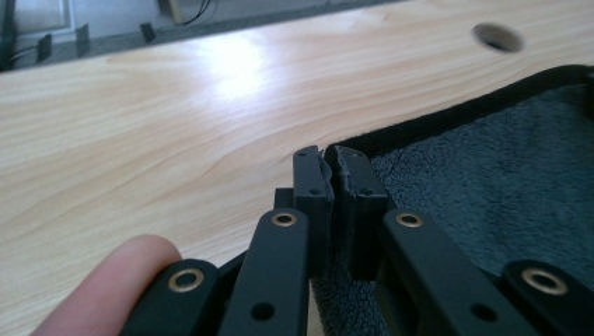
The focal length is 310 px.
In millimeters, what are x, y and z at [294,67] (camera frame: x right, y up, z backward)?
(-2, 81, -245)

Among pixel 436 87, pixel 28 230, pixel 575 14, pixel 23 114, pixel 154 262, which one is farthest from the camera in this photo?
pixel 575 14

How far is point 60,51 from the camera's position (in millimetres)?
1214

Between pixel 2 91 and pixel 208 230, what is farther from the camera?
pixel 2 91

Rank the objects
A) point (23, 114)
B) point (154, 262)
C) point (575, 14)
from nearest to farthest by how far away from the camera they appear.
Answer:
1. point (154, 262)
2. point (23, 114)
3. point (575, 14)

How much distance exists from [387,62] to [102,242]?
0.793 ft

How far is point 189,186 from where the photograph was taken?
7.00 inches

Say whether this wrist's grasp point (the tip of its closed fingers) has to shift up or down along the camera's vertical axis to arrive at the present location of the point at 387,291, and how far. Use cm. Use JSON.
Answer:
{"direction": "down", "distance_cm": 2.9}

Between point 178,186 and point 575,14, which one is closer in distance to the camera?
point 178,186

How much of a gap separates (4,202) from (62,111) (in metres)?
0.068

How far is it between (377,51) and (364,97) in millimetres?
62

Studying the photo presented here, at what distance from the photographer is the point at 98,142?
19.0 centimetres

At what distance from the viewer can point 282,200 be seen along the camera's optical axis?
94 millimetres

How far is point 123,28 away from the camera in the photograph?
1.326 metres

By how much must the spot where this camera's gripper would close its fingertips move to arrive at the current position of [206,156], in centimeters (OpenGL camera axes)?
(-6.7, 1.0, -7.9)

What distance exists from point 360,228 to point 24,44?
5.468ft

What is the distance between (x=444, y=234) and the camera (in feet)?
0.227

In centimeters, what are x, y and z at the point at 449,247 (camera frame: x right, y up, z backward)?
(3.2, -1.7, -6.5)

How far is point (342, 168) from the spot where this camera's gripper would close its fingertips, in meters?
0.014

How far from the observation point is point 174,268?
64mm

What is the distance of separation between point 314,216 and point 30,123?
8.37 inches

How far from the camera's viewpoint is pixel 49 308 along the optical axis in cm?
13.7

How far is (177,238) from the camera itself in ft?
0.525

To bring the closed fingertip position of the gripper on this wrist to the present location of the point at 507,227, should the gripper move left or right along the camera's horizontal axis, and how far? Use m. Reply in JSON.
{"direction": "right", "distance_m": 0.115}

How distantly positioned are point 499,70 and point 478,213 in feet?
0.511

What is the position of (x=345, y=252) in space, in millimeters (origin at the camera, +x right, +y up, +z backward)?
(14, -24, -88)

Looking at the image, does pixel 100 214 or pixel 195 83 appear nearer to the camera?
pixel 100 214
